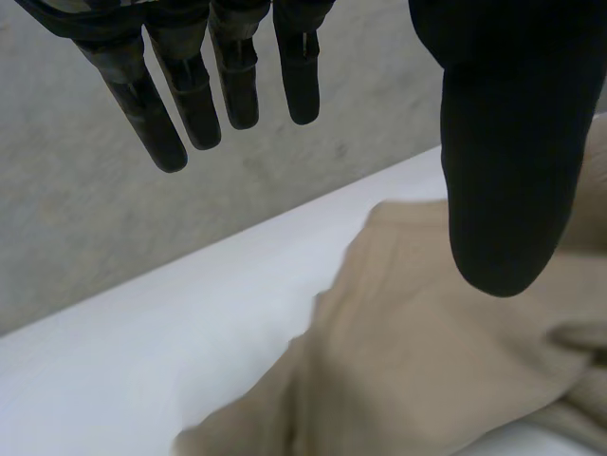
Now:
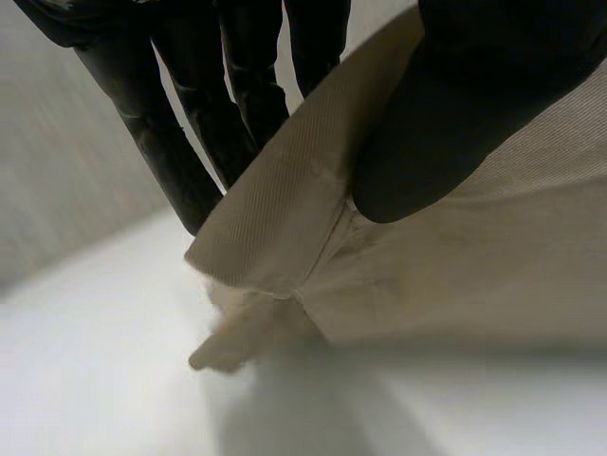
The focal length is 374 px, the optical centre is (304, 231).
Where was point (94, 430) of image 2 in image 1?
out of view
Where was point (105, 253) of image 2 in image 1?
[67, 327]
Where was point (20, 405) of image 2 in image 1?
out of view
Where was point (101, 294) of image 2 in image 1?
[54, 383]
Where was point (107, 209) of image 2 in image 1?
[75, 274]
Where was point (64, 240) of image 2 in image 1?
[22, 308]
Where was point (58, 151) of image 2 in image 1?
[25, 211]
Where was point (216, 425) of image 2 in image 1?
out of view
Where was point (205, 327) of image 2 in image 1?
[170, 442]
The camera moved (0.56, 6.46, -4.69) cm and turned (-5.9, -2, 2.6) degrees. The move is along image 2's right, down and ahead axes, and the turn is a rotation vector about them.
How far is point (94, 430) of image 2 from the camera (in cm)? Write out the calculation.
Same point in image 1: out of view, so can't triangulate
Depth ≈ 36.4 cm
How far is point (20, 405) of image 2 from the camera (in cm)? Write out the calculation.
Same point in image 1: out of view, so can't triangulate
Depth ≈ 40.3 cm
